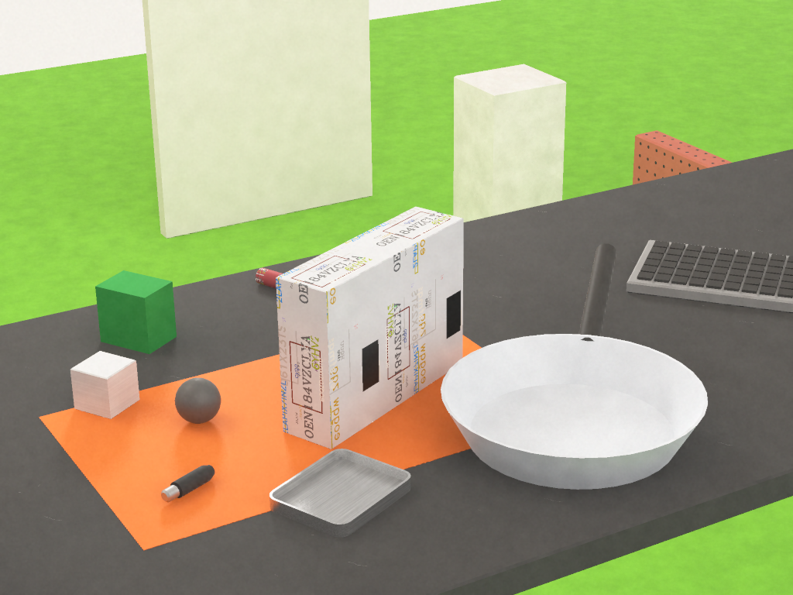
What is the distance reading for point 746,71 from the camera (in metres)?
5.82

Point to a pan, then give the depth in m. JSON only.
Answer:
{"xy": [575, 402], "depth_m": 1.466}

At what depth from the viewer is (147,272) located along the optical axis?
4.14 m

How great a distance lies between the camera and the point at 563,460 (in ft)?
4.25

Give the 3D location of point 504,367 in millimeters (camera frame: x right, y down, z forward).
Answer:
(104, 68, 1488)

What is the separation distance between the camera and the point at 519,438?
140.3 centimetres

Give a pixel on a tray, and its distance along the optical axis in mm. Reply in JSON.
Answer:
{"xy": [340, 492], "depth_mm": 1325}

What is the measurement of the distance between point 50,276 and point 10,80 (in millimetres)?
1950

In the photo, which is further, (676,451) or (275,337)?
(275,337)

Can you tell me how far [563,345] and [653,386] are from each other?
0.10m

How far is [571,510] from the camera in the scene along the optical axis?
130.1 centimetres

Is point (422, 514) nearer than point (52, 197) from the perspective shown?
Yes

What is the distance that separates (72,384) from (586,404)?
487mm

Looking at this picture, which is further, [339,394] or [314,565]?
[339,394]

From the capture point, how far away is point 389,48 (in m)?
6.18

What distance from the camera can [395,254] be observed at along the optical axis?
1.41m

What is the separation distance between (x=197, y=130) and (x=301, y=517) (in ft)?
10.17

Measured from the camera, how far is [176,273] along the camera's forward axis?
4126 millimetres

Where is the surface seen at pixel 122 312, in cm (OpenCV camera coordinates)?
(-28.0, 1.5, 157.7)
